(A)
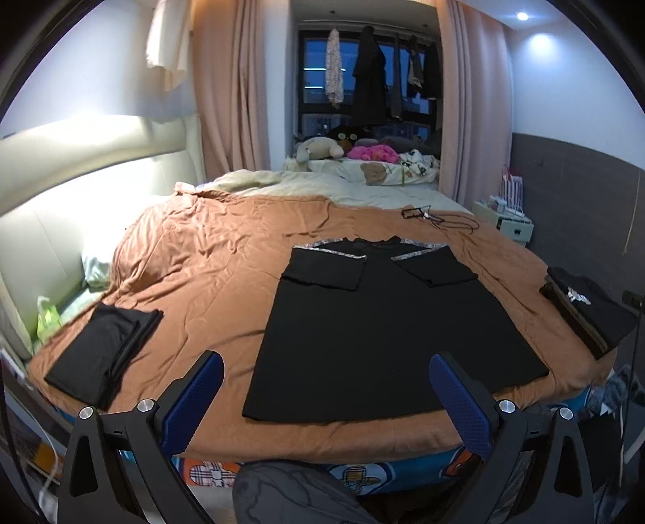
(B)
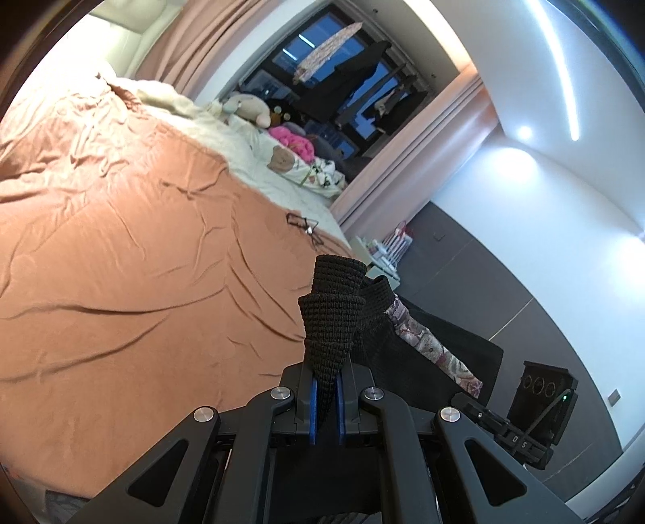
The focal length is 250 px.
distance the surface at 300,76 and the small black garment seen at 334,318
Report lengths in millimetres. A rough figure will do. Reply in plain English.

Straight line: 2079 mm.

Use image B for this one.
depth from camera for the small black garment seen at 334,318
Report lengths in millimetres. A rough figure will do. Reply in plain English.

It's about 96 mm away.

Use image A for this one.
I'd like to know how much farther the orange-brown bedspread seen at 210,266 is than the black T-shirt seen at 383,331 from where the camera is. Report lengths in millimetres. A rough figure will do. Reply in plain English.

Something like 242 mm.

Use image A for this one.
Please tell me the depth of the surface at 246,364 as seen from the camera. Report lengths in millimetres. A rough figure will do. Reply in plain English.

Approximately 391 mm.

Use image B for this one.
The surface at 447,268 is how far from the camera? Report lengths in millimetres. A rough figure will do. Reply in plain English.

Maybe 1774 mm.

